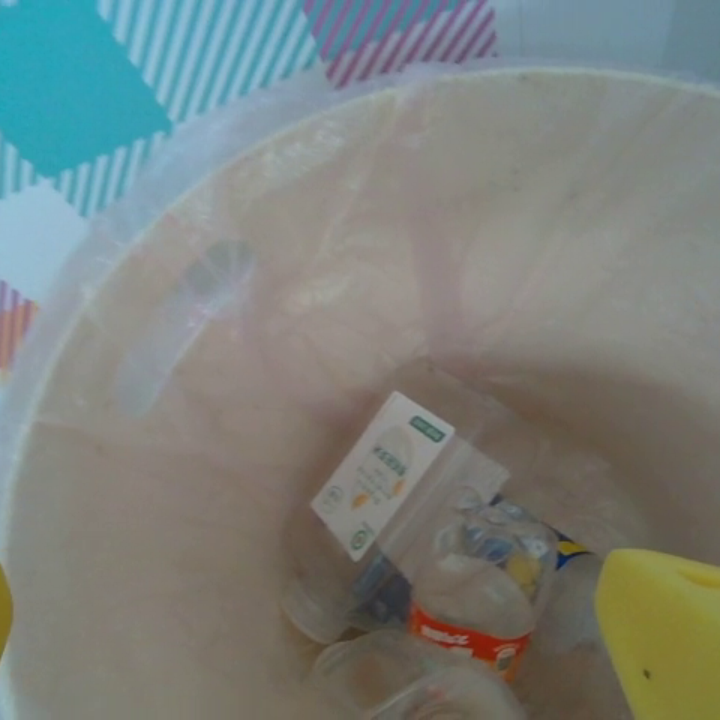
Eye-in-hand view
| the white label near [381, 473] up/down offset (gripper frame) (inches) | 5.2 down |
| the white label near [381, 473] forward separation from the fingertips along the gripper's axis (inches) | 8.0 |
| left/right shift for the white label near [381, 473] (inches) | 1.9 right |
